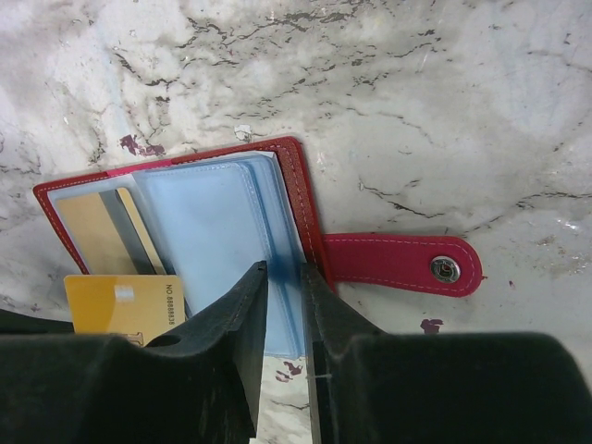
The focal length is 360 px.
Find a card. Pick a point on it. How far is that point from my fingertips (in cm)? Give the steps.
Where the fingertips would meet: at (284, 272), depth ≈ 14.9 cm
Card: at (139, 307), depth ≈ 18.0 cm
Forward = object depth - fingertip depth = 18.0 - 14.9 = 3.1 cm
Right of the fingertips ≈ -7.4 cm
Down from the fingertips ≈ 2.2 cm
Total distance = √(forward² + right² + down²) = √(3.1² + (-7.4)² + 2.2²) = 8.3 cm
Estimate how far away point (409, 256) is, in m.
0.127
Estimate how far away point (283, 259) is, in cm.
14.8
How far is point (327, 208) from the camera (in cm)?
13.9
